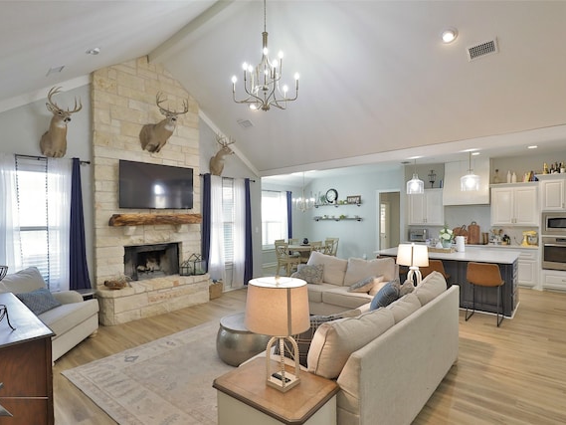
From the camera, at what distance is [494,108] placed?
14.2 ft

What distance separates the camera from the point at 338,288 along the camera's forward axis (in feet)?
15.7

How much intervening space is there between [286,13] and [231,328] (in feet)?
12.6

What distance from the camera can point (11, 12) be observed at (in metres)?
2.07

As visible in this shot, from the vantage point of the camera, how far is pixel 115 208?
511cm

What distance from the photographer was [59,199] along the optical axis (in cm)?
456

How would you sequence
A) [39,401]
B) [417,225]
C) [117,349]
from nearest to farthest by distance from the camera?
[39,401], [117,349], [417,225]

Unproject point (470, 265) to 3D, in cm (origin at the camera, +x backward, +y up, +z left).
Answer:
(-462, -77, -273)

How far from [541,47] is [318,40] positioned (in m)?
2.50

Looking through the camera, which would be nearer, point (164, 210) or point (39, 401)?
point (39, 401)

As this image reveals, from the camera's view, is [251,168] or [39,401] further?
[251,168]

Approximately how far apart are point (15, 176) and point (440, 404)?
5.49 meters

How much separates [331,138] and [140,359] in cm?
462

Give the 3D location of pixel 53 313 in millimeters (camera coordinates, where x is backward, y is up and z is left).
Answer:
(-3588, -1135, 2597)

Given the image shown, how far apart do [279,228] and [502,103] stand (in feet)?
23.0

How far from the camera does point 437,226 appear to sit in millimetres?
7900

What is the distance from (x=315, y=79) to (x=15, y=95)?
4.05 m

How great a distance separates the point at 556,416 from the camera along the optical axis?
8.18ft

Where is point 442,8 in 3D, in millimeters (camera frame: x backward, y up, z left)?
(-3325, 2141, -1670)

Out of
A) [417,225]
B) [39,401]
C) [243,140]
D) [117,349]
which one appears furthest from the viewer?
[417,225]

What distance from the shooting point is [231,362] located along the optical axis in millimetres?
3317

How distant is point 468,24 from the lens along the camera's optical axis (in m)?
3.39

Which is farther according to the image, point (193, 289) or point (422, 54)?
point (193, 289)
